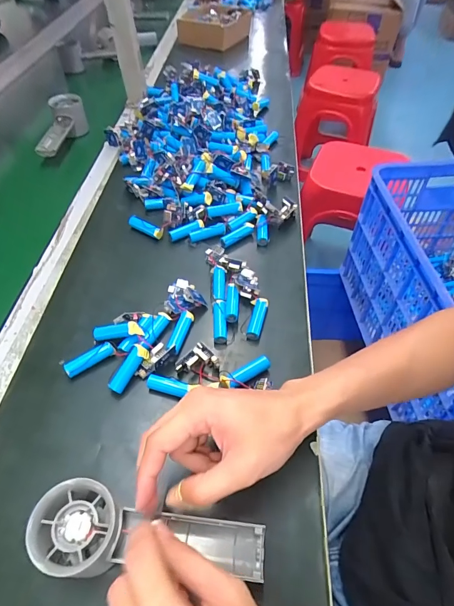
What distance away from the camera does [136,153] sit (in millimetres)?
573

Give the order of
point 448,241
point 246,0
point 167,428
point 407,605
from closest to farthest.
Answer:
point 167,428, point 407,605, point 448,241, point 246,0

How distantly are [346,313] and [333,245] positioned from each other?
544 mm

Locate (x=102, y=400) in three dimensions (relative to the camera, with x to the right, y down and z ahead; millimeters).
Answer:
(-123, 97, 349)

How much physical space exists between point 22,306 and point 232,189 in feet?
1.050

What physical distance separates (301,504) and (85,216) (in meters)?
0.457

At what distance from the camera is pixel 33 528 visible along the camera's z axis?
0.739ft

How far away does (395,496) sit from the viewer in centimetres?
39.4

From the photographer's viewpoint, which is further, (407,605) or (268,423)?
(407,605)

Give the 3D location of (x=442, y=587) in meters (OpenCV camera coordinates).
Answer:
(0.195, 0.258, 0.317)

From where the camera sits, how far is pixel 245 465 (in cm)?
23.8

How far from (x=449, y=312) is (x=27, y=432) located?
42.6cm

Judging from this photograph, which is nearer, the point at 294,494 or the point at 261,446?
the point at 261,446

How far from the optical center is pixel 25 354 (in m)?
0.379

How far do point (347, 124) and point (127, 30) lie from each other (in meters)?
1.287

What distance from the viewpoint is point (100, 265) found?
464 millimetres

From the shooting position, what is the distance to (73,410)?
1.117ft

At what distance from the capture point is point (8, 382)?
35.8 centimetres

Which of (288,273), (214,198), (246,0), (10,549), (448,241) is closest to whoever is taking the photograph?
(10,549)

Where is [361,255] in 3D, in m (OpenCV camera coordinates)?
(0.325, -0.113, 0.889)

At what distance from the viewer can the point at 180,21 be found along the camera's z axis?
92.8 centimetres

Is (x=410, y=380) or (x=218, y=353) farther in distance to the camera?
(x=218, y=353)

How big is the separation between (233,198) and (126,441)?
350 millimetres
